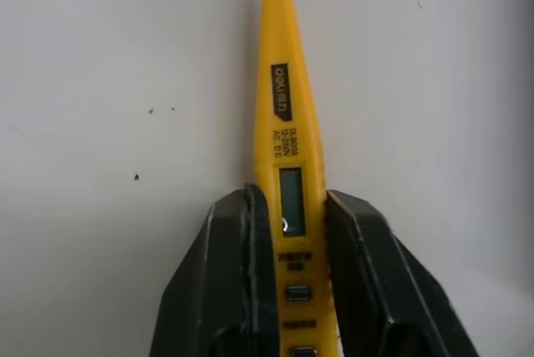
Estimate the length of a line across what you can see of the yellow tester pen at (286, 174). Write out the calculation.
True size ≈ 1.7 cm
Edge pixels: (257, 177), (324, 171)
Size in pixels = √((324 - 257)² + (177 - 171)²) = 67 px
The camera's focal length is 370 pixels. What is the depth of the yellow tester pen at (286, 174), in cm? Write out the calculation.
Distance from the camera = focal length × true size / size in pixels = 370 × 1.7 / 67 = 9.4 cm
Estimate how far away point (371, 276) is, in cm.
6.4
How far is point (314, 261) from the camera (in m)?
0.090
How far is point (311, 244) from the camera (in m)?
0.091
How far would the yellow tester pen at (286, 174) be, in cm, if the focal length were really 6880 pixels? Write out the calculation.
Distance from the camera = focal length × true size / size in pixels = 6880 × 1.7 / 67 = 174.6 cm
